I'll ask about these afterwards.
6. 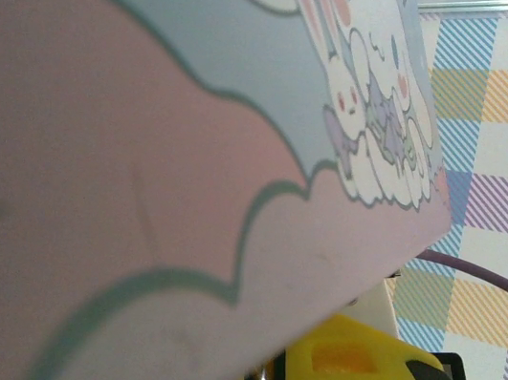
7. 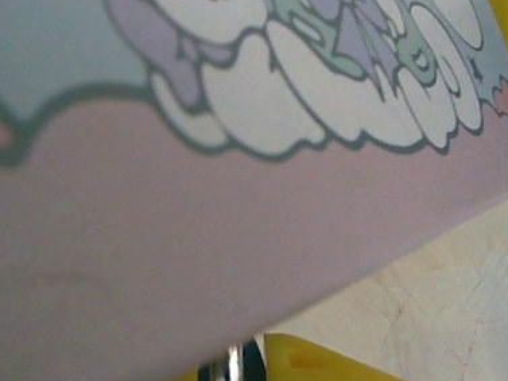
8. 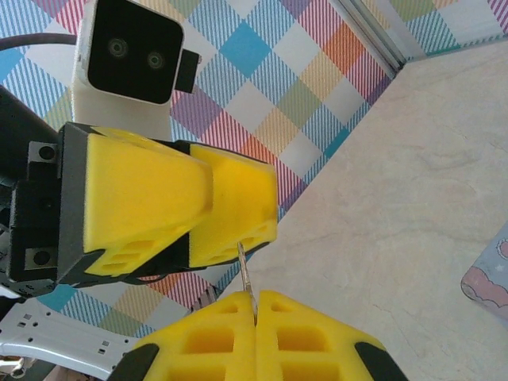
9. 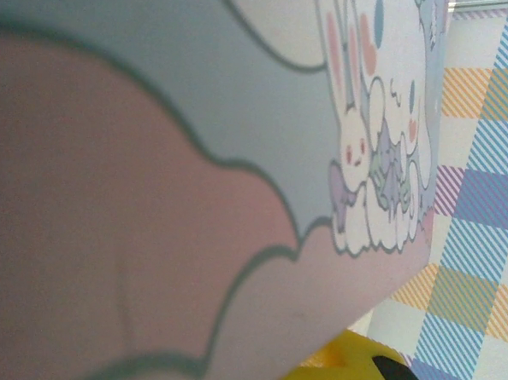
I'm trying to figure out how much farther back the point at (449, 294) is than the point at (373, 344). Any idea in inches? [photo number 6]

21.6 inches

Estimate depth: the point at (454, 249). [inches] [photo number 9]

23.4 inches

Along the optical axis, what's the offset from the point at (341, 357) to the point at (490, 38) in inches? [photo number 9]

20.9 inches

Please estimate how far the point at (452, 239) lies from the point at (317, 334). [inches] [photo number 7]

5.7 inches

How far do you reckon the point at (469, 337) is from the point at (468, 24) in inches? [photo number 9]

21.7 inches

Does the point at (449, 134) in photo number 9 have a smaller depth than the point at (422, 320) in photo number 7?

no

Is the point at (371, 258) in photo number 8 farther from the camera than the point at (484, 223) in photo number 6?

no

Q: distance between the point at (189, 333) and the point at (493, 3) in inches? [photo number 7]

5.1 inches

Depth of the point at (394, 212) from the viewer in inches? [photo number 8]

18.4 inches

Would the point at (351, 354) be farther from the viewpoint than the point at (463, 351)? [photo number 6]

no

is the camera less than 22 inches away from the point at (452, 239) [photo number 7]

yes

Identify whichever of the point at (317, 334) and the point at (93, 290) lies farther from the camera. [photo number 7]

the point at (317, 334)

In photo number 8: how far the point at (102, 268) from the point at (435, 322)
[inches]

13.9 inches

